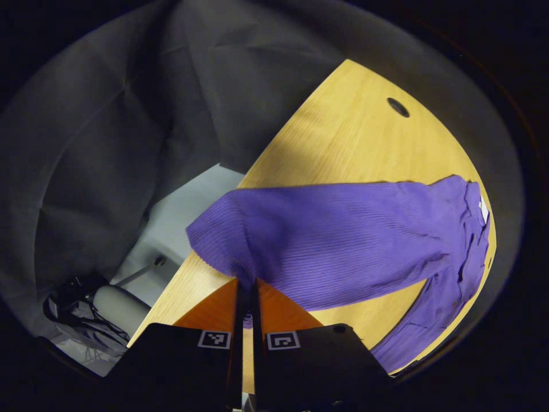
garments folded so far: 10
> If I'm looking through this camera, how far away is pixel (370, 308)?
16.0 cm.
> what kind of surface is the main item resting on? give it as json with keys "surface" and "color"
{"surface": "wooden table", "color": "light yellowish brown"}
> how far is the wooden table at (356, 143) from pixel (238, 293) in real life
21.0 cm.
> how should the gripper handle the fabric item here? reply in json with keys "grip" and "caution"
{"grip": "pinch a fold or edge of the cloth and lift slowly", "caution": "don't yank it, the knit could stretch or snag"}
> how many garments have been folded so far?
10 garments
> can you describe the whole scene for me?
a purple ribbed garment is spread over a light wooden table, with a gripper with orange parts and black-and-white markers reaching in from the bottom. dark grey fabric-like panels surround the table, and there's a pale floor with some dark cable-like clutter at the lower left.
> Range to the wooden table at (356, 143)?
19.1 cm.
